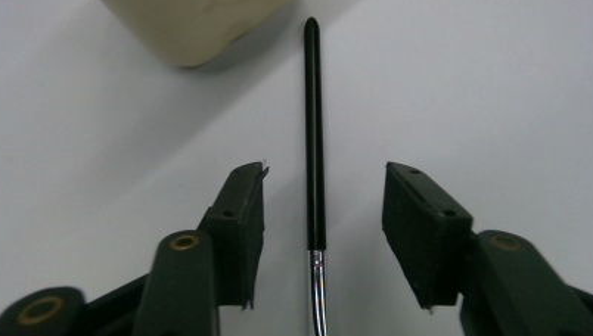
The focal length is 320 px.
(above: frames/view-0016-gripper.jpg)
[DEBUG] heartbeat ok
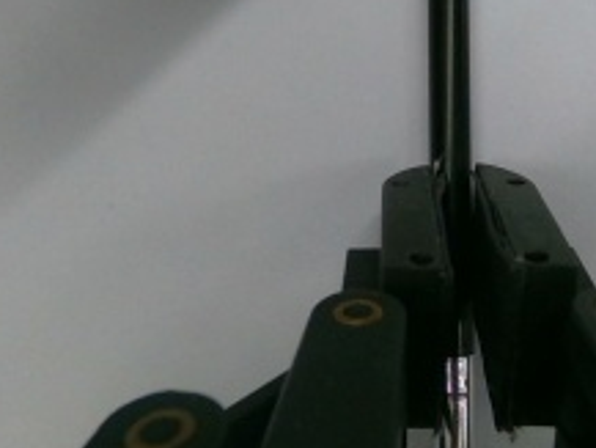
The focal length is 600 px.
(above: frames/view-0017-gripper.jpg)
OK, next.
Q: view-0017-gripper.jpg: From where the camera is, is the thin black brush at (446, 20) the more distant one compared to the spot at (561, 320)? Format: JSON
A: {"value": true}
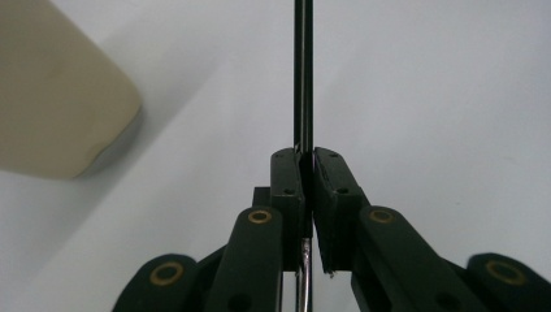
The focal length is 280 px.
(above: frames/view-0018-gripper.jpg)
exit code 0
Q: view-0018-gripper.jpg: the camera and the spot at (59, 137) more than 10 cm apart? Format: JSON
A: {"value": true}
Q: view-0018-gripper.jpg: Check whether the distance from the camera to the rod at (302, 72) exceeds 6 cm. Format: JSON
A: {"value": true}
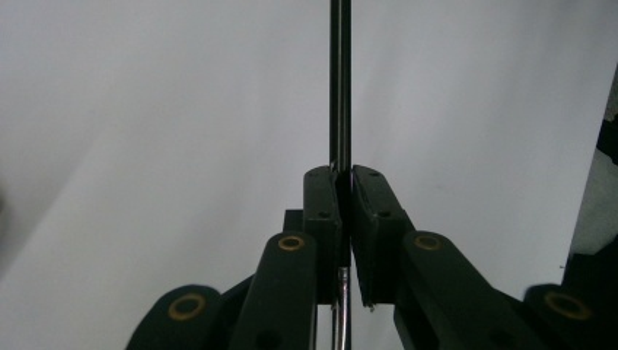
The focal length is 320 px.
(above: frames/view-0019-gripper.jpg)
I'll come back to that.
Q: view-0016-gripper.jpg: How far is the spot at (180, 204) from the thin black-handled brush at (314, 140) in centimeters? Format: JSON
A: {"value_cm": 6.3}
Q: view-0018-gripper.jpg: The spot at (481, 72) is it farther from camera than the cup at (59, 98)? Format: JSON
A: {"value": true}
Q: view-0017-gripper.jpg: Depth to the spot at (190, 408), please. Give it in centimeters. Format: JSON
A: {"value_cm": 6.1}
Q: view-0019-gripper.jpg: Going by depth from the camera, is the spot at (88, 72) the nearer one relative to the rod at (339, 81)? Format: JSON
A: {"value": false}
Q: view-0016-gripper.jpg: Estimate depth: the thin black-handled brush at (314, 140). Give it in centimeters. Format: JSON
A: {"value_cm": 13.4}
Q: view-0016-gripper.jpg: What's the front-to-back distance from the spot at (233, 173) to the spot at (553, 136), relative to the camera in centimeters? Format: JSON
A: {"value_cm": 3.9}
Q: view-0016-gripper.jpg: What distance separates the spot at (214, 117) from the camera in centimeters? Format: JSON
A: {"value_cm": 14.1}
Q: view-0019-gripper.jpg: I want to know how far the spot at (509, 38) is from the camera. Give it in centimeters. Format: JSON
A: {"value_cm": 19.9}
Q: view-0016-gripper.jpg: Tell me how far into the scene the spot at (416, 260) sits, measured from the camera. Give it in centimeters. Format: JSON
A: {"value_cm": 8.0}
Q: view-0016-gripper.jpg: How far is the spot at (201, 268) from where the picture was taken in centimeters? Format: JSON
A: {"value_cm": 6.0}
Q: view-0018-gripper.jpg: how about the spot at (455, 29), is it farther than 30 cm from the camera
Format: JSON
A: {"value": false}
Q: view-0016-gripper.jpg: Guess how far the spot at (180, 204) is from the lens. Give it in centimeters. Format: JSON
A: {"value_cm": 13.4}
